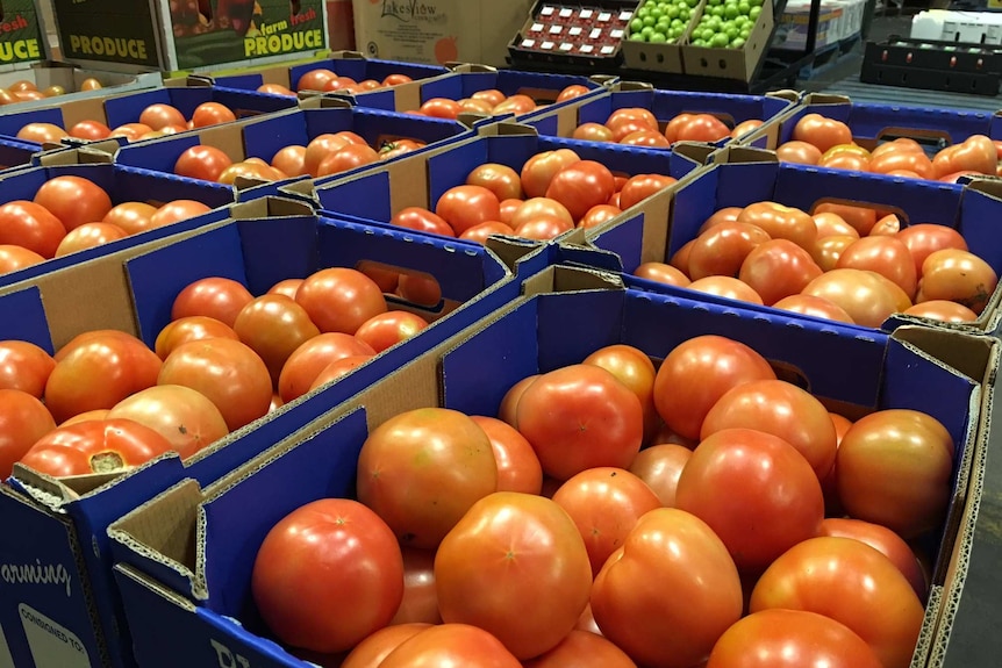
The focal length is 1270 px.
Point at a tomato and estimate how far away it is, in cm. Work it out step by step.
Pixel: (514, 572)
Edges: (470, 508), (560, 639)
Size in the image = √((560 − 470)² + (639 − 508)²) = 159 px
Physical size ≈ 8.9 cm
Distance from the camera = focal length × physical size ÷ size in the image = 1270 × 8.9 ÷ 159 = 71.1 cm
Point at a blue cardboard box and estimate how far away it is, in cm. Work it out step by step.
Pixel: (473, 155)
Edges: (313, 193), (693, 162)
Size in the image = √((693 − 313)² + (193 − 162)²) = 381 px
Physical size ≈ 36.5 cm
Distance from the camera = focal length × physical size ÷ size in the image = 1270 × 36.5 ÷ 381 = 121.7 cm
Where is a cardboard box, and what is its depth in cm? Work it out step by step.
Pixel: (668, 107)
Edges: (524, 121), (794, 105)
Size in the image = √((794 − 524)² + (121 − 105)²) = 270 px
Physical size ≈ 31.6 cm
Distance from the camera = focal length × physical size ÷ size in the image = 1270 × 31.6 ÷ 270 = 148.6 cm
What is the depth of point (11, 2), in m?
1.663
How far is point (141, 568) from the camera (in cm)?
68.8
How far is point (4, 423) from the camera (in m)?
0.804
